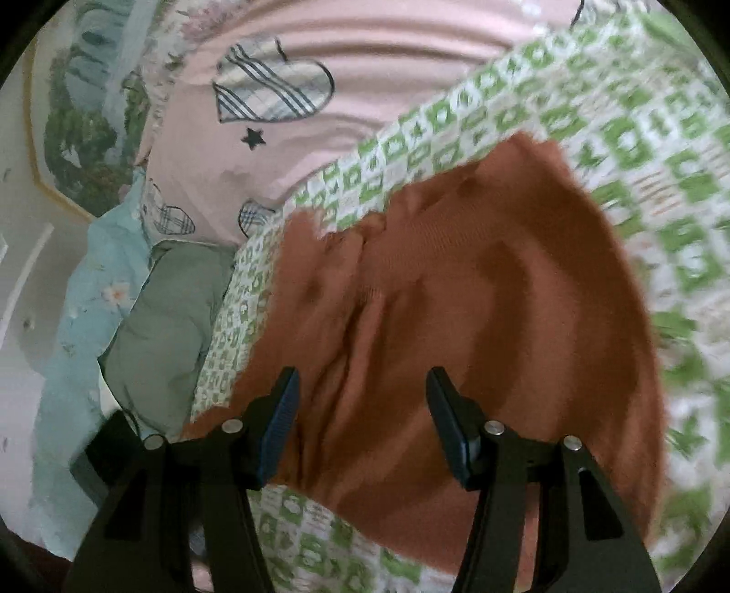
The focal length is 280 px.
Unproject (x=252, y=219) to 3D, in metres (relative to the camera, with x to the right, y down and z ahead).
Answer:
(-0.250, -0.191, 0.595)

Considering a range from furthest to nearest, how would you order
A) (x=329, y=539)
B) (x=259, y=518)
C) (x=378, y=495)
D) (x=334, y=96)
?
(x=334, y=96) → (x=259, y=518) → (x=329, y=539) → (x=378, y=495)

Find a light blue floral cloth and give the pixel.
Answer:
[91,283]

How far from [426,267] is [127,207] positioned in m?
0.96

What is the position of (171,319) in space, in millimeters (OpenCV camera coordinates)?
(-484, 43, 605)

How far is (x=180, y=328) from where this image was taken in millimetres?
608

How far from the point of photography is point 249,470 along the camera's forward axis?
63 mm

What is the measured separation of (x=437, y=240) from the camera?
0.762 feet

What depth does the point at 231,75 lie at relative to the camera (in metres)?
0.30

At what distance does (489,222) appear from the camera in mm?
186

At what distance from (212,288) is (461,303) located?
2.179 feet

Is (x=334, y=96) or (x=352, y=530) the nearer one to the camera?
(x=352, y=530)

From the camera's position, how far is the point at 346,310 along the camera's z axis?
285 mm

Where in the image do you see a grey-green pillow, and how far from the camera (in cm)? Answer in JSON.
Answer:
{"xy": [173, 319], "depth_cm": 60.6}

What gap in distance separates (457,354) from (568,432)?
0.293 feet

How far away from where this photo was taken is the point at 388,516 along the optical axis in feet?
0.47

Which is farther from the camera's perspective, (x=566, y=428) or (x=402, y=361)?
(x=402, y=361)

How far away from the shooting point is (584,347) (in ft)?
0.33

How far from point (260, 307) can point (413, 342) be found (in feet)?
1.13
